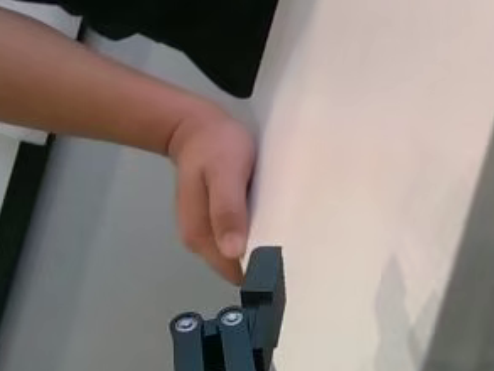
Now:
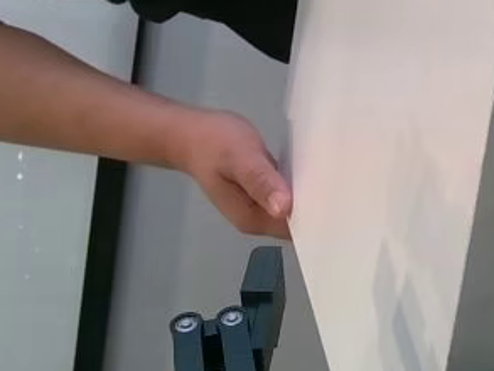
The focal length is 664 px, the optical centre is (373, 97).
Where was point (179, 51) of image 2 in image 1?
hidden
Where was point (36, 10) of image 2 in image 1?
out of view
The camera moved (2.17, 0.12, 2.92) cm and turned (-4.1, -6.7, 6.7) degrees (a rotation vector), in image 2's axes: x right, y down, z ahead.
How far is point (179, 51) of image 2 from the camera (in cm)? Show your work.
Match in image 1: hidden, so can't triangulate
Depth by eye: about 129.1 cm
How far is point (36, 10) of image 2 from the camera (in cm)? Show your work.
Match in image 1: out of view, so can't triangulate
Depth by eye: about 121.5 cm
